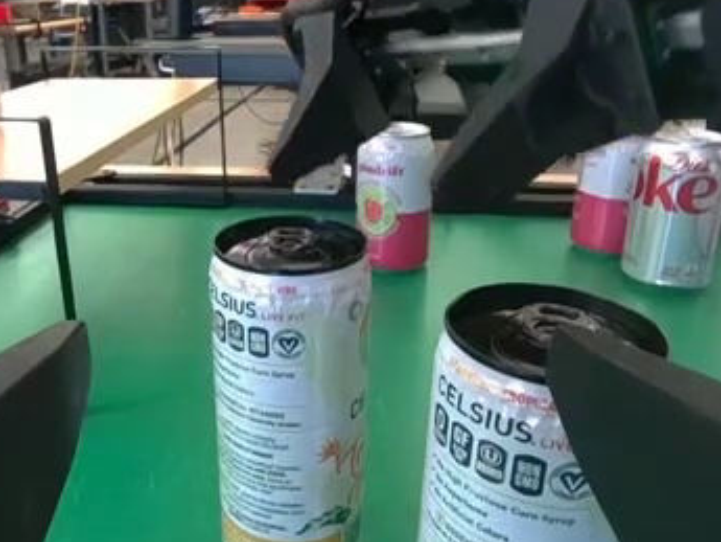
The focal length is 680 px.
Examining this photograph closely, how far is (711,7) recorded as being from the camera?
201 millimetres

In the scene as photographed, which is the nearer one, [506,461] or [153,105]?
[506,461]

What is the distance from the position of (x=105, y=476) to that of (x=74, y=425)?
0.280 m

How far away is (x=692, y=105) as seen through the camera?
225mm

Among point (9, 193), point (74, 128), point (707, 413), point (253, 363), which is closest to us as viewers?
point (707, 413)

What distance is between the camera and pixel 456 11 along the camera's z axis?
264 millimetres

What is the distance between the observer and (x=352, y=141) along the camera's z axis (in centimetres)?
29.4

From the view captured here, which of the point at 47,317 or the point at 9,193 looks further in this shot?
the point at 47,317

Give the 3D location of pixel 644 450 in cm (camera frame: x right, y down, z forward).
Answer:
(3.5, 2.2, 9.2)

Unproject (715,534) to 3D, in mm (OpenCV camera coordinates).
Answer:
(39, 29, 82)

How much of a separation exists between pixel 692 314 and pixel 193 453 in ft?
1.260

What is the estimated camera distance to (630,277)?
0.601 meters

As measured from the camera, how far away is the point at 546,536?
6.81 inches

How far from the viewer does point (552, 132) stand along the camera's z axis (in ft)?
0.735

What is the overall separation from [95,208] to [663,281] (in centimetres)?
56.5

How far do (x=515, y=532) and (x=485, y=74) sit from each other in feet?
0.578

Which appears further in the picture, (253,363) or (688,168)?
(688,168)

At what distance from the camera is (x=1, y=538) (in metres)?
0.074

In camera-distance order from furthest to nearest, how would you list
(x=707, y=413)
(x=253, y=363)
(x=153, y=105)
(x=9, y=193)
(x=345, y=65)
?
(x=153, y=105), (x=9, y=193), (x=345, y=65), (x=253, y=363), (x=707, y=413)

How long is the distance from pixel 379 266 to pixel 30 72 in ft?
14.176

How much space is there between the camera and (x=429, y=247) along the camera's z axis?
65.1cm

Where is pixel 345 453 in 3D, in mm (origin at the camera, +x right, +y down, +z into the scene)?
(-6, 60, 229)

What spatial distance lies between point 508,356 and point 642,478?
0.254 feet
